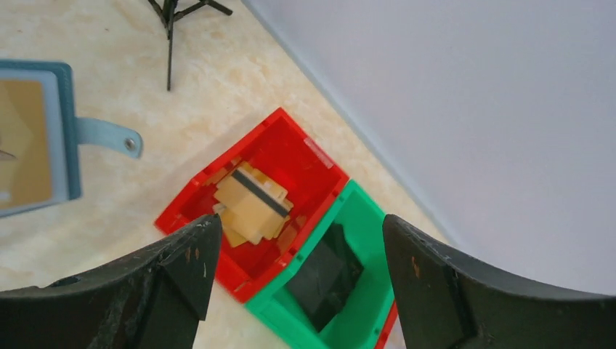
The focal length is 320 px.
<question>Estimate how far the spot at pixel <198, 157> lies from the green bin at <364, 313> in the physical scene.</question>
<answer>10.5 inches</answer>
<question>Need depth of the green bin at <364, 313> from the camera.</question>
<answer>13.9 inches</answer>
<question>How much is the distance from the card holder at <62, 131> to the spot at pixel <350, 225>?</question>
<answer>12.7 inches</answer>
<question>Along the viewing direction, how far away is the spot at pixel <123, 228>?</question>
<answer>12.3 inches</answer>
